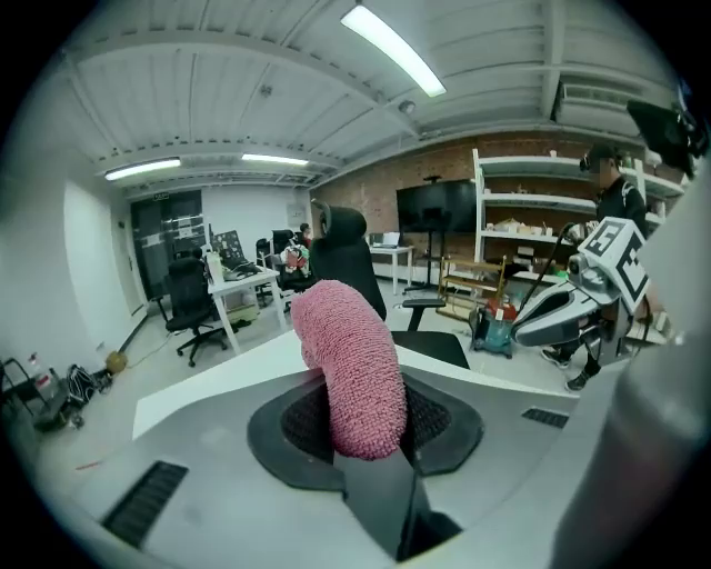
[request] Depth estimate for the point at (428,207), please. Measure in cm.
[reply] Looks like 227 centimetres.
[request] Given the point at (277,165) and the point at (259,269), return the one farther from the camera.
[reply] The point at (277,165) is further.
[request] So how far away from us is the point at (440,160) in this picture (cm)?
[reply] Depth: 221 centimetres.
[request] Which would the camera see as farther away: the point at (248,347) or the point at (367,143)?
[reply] The point at (367,143) is further away.
